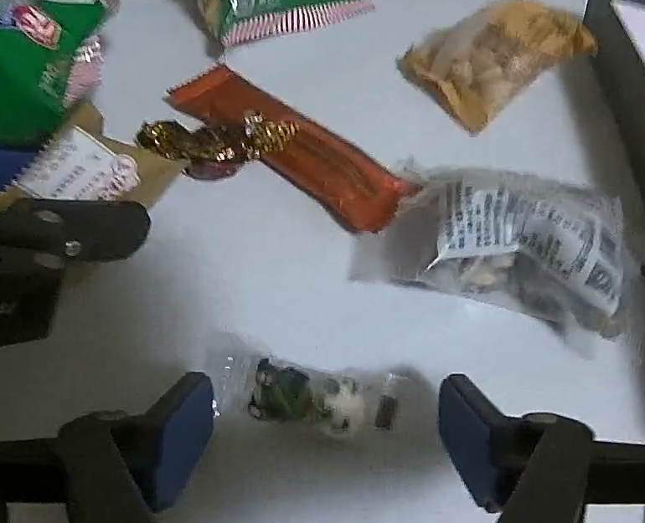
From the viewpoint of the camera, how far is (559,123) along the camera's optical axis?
0.899 feet

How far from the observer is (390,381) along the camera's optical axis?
182 mm

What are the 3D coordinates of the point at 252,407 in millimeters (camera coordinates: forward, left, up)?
(173, 20, -41)

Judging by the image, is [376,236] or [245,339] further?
[376,236]

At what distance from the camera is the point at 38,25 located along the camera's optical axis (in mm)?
217

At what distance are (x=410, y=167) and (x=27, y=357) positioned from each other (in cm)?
15.7

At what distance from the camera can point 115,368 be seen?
17.7 centimetres

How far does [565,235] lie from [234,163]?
4.78 inches

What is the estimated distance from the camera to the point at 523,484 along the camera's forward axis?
7.5cm

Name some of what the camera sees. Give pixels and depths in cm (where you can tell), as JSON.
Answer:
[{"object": "small clear candy wrapper", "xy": [312, 394]}, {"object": "white table", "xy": [245, 294], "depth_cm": 19.9}]

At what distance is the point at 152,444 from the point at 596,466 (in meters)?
0.068

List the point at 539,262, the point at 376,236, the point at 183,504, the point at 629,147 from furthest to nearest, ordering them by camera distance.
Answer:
the point at 629,147 → the point at 376,236 → the point at 539,262 → the point at 183,504

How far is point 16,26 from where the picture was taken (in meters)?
0.205

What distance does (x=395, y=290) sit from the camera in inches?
8.02

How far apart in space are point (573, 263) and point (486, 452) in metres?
0.094

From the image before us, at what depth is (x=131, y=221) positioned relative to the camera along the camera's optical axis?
18.3 cm

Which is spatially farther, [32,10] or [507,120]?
[507,120]

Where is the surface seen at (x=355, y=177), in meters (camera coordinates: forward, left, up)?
(0.221, -0.012, 0.030)
